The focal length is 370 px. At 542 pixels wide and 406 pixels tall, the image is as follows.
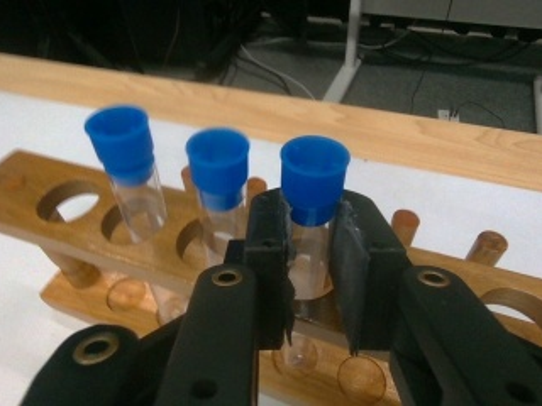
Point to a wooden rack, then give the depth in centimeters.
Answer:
(24, 198), 13.7 centimeters

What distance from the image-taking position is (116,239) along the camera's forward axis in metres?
0.13

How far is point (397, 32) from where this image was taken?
1.81 meters

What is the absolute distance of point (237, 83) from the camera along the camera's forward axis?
5.294ft

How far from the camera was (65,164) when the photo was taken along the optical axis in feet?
0.49

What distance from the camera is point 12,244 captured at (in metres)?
0.23

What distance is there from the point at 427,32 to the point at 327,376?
204.1 centimetres

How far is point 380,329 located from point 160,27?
1.55 meters

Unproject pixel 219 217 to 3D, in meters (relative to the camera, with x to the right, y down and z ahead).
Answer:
(-0.013, 0.004, 0.094)

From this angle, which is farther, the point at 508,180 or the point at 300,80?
the point at 300,80

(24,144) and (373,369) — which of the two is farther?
(24,144)

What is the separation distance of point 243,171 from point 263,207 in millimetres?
15

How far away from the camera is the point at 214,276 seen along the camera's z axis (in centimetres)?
6.9

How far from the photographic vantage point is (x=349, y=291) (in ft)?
0.26

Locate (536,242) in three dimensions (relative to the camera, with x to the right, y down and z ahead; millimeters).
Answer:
(156, 23, 214)

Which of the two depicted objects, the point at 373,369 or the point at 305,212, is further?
the point at 373,369

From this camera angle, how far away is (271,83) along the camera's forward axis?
1598 mm

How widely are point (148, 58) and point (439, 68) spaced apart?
1.23 m
